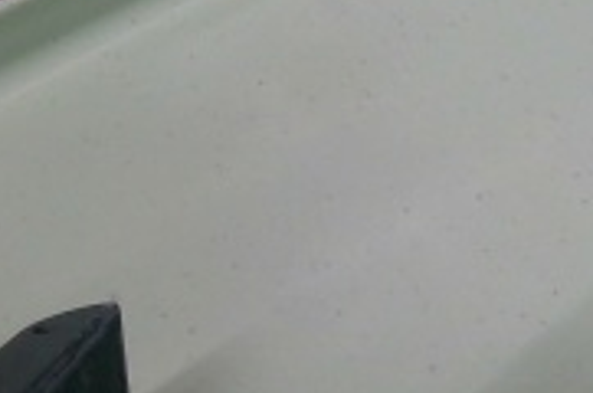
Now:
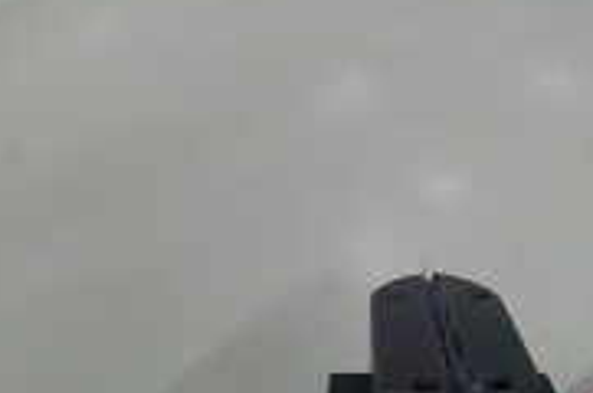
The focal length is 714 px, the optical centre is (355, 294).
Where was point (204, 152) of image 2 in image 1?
[563, 116]
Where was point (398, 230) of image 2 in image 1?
out of view
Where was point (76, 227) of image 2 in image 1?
[440, 185]
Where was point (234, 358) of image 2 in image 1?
out of view
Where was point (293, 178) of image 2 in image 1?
out of view
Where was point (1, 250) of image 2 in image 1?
[366, 203]
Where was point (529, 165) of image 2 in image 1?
out of view
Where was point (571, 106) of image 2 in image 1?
out of view
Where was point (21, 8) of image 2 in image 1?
out of view
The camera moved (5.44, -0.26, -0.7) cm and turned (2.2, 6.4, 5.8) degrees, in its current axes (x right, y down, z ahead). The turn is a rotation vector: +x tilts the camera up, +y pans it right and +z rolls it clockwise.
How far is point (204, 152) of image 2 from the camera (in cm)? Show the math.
In image 1: (563, 116)
Lens distortion: small
With the camera's turn undone = (563, 116) rotated by (-2.2, -6.4, -5.8) degrees = (461, 133)
Parallax in x = 461 - 204 = 257 px
Pixels from centre = 461 - 355 = 106 px
Depth = (focal length × move right - pixels from centre × move ahead) / parallax = (714 × 5.44 - 106 × (-0.7)) / 257 = (3884.16 - (-74.2)) / 257 = 3958.36 / 257 = 15.4 cm
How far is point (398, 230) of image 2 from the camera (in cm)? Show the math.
In image 1: out of view, so can't triangulate
Estimated depth ≈ 14.8 cm
